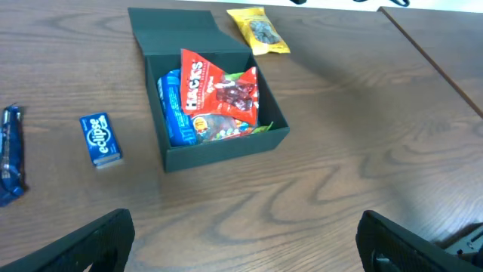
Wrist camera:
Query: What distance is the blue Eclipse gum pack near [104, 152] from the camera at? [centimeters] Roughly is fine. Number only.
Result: 35
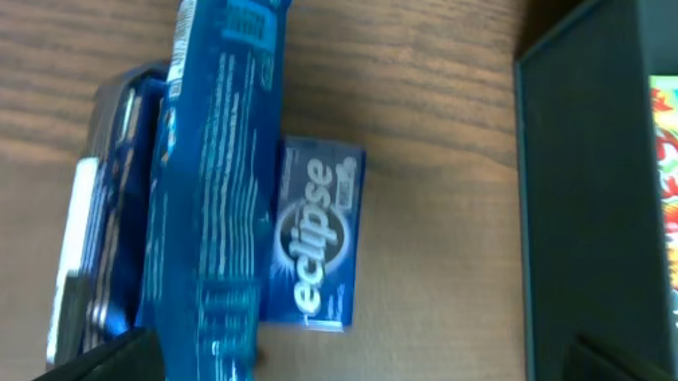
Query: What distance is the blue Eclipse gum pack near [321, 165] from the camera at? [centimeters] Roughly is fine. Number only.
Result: 18
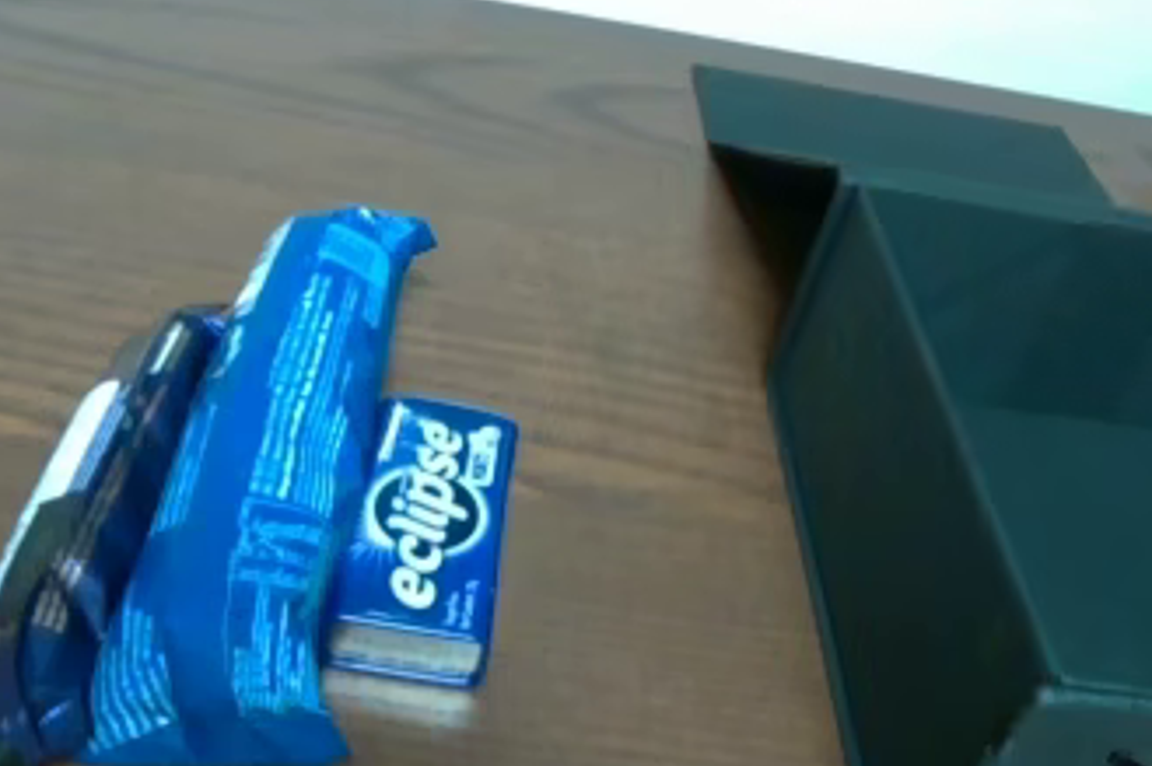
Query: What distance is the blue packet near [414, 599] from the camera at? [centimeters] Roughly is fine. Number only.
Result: 27
